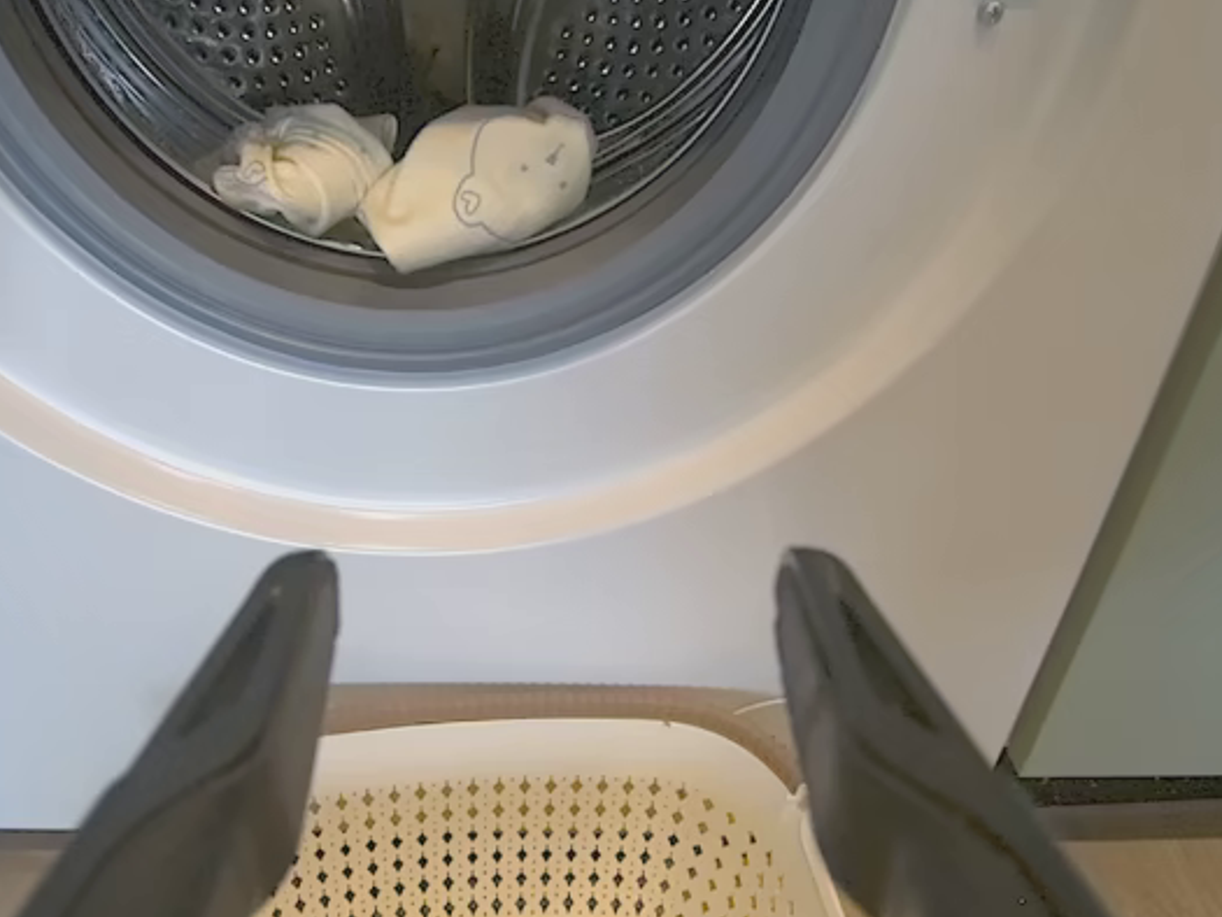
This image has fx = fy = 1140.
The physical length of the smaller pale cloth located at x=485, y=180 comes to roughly 101 mm.
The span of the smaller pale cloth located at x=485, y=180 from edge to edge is 60 mm.
